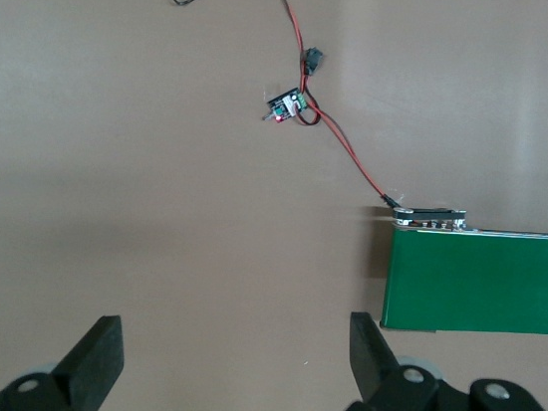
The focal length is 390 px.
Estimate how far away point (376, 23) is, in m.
0.57
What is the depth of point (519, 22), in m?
0.59
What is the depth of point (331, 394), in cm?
64.5
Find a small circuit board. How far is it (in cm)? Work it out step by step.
Location: (285, 106)
Opposite edges: (265, 116), (303, 97)
Size in the image = √((303 − 265)² + (116 − 97)²) = 42 px
Physical size ≈ 6.3 cm
Depth = focal length × physical size / size in the image = 390 × 6.3 / 42 = 58.5 cm
